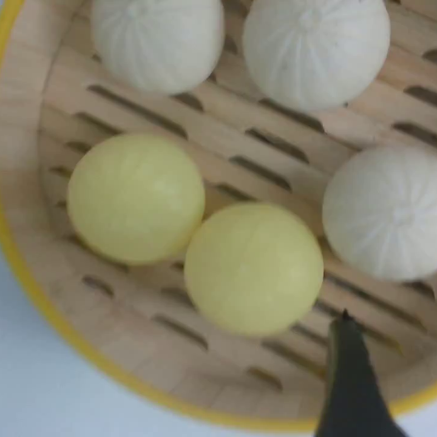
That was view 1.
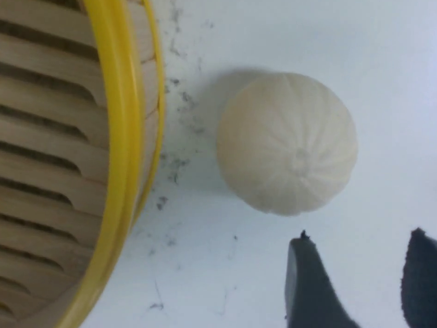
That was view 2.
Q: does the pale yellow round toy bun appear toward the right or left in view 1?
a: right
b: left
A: b
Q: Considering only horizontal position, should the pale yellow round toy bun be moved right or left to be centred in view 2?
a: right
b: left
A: b
